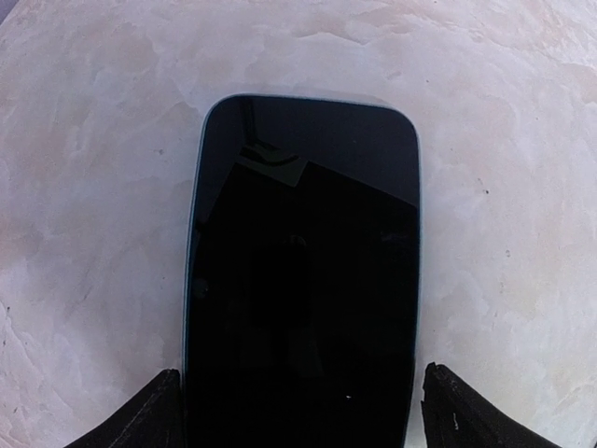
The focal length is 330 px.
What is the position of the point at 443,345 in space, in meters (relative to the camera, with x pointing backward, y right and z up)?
(-0.101, 0.050, -0.042)

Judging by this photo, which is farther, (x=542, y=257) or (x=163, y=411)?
(x=542, y=257)

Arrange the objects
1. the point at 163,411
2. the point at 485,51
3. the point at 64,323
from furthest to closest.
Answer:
the point at 485,51 → the point at 64,323 → the point at 163,411

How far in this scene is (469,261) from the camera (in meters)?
0.105

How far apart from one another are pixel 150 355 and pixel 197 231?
0.045m

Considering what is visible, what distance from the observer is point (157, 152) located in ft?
0.349

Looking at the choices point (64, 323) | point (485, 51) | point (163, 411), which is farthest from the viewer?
point (485, 51)

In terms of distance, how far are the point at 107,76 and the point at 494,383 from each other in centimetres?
19.5

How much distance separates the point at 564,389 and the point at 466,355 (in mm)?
64

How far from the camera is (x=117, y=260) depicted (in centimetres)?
10.1

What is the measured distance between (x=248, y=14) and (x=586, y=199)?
0.170 m

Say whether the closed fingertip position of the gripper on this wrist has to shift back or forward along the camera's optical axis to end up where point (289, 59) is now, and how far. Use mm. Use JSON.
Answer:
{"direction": "forward", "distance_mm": 18}

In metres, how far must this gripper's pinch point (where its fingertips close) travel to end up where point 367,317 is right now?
0.030

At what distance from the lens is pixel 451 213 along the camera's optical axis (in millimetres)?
107

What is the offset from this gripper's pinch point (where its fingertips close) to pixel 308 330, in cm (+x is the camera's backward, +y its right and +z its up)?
(-0.4, 0.1, 1.8)

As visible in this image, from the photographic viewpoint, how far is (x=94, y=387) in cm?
9.5

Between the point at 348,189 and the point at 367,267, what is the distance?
0.025 meters

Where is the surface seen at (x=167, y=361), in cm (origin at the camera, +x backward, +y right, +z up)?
(-9.7, -4.4, -4.6)

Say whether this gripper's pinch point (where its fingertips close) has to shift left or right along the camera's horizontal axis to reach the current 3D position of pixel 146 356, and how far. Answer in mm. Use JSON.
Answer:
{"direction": "left", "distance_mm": 53}

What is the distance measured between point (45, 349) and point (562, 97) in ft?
0.836

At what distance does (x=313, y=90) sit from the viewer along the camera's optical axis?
11.1cm

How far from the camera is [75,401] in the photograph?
93 mm

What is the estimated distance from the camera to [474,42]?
0.387ft

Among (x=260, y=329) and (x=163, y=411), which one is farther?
(x=260, y=329)

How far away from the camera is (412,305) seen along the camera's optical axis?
0.102 metres

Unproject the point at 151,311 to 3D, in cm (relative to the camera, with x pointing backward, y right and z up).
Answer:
(-9.9, -4.9, -2.9)
